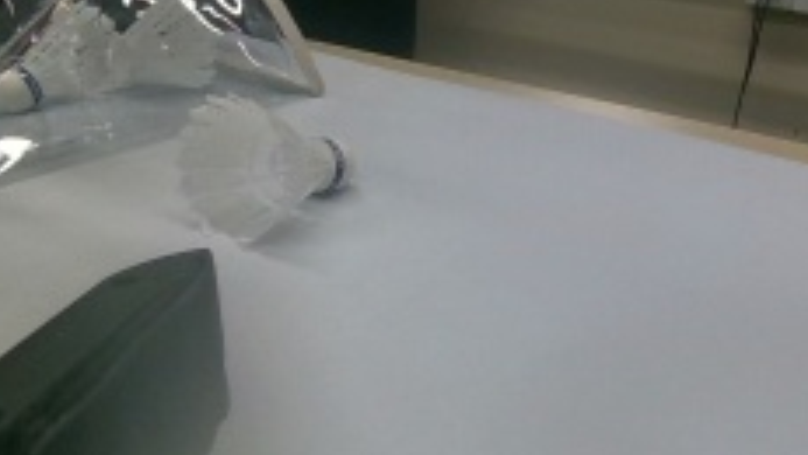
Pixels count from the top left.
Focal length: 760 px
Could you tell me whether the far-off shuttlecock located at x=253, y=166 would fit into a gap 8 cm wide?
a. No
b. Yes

b. Yes

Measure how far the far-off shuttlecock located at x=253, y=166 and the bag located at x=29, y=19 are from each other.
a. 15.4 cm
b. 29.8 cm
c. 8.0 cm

a. 15.4 cm

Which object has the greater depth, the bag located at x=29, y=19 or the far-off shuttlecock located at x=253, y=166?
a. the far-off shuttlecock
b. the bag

b. the bag

